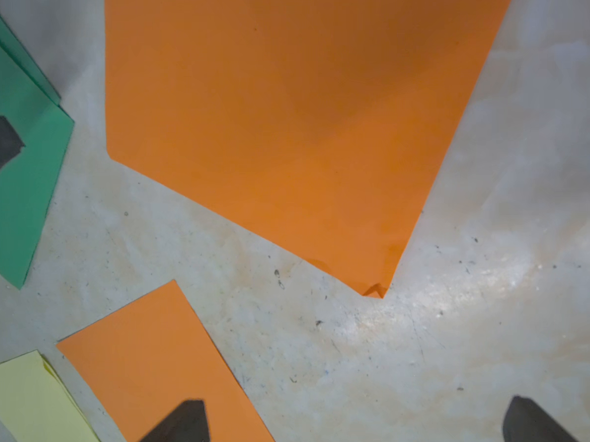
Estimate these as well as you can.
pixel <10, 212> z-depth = 31.7cm
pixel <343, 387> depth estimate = 20.8cm
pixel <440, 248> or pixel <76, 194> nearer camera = pixel <440, 248>
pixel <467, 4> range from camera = 11.2cm
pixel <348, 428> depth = 21.8cm
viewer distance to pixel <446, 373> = 16.8cm
